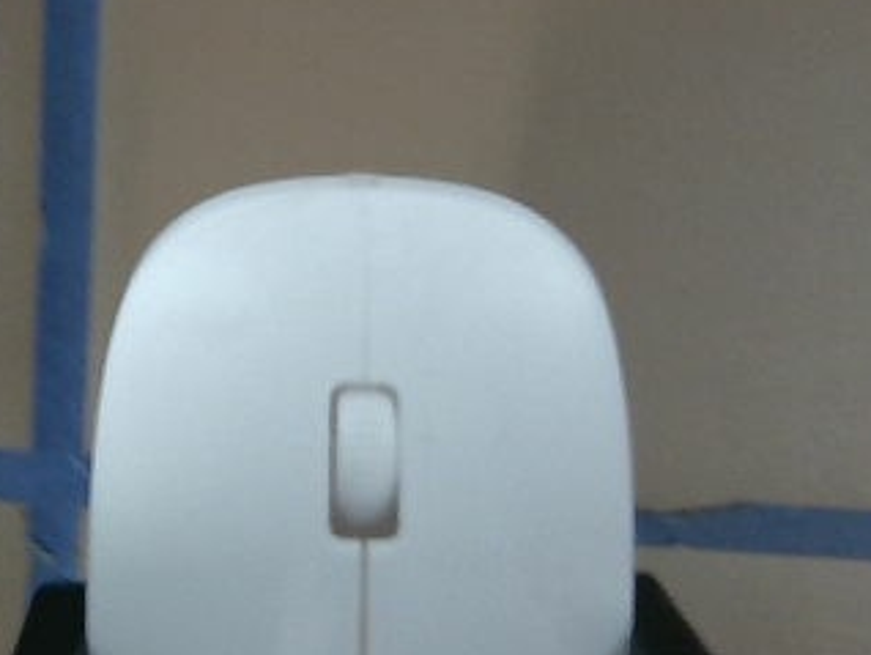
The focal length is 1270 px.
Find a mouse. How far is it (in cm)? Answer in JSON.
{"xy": [362, 524], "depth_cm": 14.1}
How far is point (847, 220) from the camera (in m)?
0.229
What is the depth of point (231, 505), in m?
0.141
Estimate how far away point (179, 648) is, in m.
0.141
